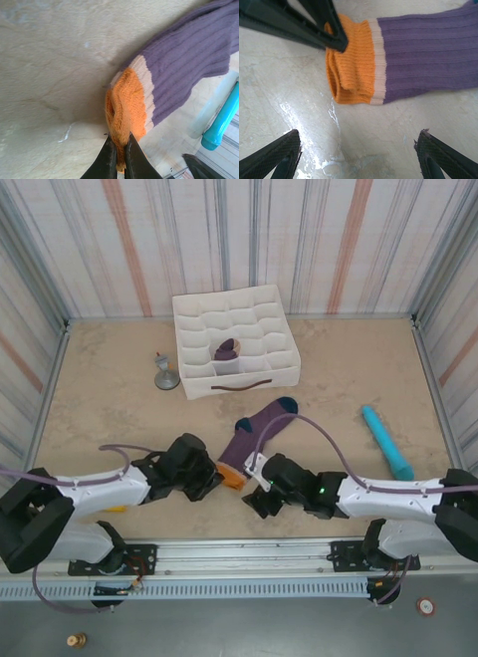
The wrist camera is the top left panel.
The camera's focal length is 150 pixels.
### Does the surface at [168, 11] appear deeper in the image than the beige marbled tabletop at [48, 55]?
Yes

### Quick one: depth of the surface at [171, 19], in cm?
10.3 cm

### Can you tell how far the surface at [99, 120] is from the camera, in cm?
10.6 cm

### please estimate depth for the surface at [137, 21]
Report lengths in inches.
3.4 in

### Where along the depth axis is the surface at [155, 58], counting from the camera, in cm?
9.6 cm

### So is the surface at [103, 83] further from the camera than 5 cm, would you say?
Yes

